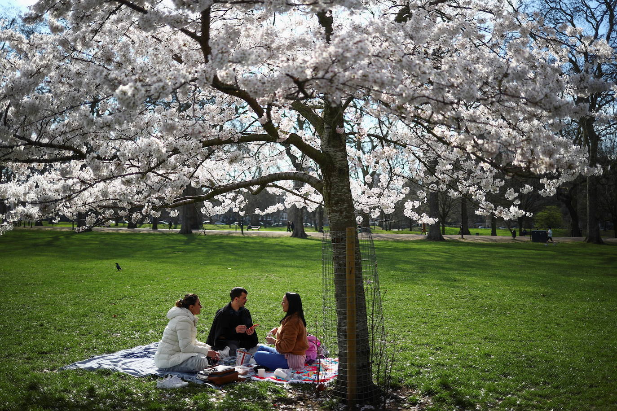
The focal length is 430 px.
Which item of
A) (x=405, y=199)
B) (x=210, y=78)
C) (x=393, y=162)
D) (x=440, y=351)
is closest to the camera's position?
(x=210, y=78)

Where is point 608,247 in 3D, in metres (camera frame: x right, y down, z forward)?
(17.82, 2.47, 25.41)

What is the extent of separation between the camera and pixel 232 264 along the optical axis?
1733 cm

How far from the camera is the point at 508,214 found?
6.57m

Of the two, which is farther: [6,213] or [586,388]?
[6,213]

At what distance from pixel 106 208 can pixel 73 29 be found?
8.62 ft

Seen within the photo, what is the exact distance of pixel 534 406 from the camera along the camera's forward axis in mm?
4758

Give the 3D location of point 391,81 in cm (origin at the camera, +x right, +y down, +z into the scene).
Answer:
(66, -98, 338)

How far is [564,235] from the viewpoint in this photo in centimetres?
4166

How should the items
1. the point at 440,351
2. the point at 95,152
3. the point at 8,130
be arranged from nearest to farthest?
the point at 8,130 → the point at 95,152 → the point at 440,351

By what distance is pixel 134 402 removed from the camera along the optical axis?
4.75 m

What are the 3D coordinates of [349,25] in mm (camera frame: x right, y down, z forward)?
(487, -2132, 5074)

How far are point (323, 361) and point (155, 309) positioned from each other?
191 inches

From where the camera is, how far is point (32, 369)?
570 centimetres

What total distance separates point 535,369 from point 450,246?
22.5 meters

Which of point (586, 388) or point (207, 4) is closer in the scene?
point (207, 4)

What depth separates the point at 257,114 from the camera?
14.6ft

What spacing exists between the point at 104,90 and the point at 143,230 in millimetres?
33996

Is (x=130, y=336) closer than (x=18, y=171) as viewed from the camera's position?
No

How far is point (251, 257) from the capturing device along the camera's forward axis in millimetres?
19719

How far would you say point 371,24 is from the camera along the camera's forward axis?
4.38 metres

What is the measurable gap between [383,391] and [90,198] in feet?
15.3

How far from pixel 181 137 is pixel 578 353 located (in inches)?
260
